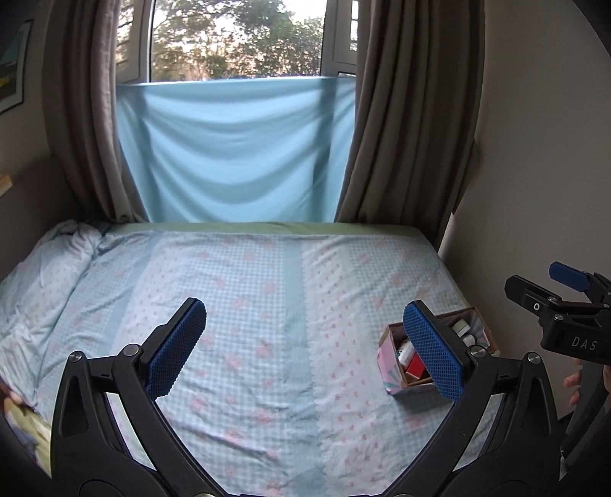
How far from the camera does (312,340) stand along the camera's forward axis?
1.965ft

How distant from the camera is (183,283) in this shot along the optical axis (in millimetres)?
709

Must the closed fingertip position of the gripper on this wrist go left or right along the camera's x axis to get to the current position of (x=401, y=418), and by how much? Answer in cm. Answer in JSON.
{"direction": "right", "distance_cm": 23.3}

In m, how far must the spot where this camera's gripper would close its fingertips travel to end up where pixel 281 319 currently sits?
0.565

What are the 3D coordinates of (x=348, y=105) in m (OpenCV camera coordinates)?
(0.196, -0.591, 0.957)

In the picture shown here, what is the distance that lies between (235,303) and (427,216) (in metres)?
0.958

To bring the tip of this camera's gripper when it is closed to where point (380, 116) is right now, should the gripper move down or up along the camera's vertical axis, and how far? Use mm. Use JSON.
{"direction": "up", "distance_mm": 486}

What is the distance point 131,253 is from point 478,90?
161.7 centimetres

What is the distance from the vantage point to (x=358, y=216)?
109.8 centimetres

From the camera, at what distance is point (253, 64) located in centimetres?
84.2

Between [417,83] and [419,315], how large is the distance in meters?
0.956

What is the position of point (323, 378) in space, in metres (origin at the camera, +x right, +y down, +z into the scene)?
(0.045, 0.362, 0.511)

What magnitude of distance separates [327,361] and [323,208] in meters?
0.862

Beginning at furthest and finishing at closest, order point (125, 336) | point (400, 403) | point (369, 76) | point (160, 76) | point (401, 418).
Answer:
1. point (160, 76)
2. point (369, 76)
3. point (125, 336)
4. point (400, 403)
5. point (401, 418)

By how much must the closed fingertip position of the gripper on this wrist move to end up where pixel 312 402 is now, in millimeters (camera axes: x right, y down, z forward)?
(18, 366, 324)

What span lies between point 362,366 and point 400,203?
77.5 cm

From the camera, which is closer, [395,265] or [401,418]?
[401,418]

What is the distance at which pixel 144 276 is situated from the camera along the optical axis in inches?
27.68

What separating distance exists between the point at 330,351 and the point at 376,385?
15.8 cm

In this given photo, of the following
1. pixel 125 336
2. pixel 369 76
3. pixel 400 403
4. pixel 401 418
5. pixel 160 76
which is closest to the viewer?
pixel 401 418

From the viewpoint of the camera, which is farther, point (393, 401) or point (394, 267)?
point (394, 267)

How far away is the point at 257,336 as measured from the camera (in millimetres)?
596

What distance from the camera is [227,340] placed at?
1.883 feet

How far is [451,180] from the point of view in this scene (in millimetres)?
916

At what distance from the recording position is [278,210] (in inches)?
48.93

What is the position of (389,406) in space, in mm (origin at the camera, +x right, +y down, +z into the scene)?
(207, 423, 435)

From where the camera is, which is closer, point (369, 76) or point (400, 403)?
point (400, 403)
